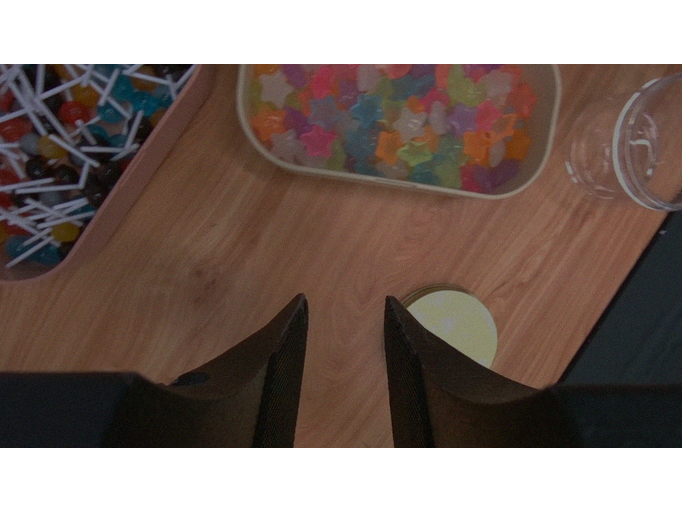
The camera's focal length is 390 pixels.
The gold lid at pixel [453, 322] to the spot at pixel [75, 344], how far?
0.260 m
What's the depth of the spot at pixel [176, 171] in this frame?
0.258 m
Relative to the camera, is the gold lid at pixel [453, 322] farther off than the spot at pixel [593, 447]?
yes
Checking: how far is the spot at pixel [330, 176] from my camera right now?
0.249 m
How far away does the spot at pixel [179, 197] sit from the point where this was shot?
0.260 m
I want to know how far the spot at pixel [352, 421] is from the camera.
0.296 m
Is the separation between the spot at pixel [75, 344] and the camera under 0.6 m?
yes
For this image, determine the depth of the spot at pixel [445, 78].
0.247 m
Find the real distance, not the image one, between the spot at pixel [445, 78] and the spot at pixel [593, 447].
0.256 m
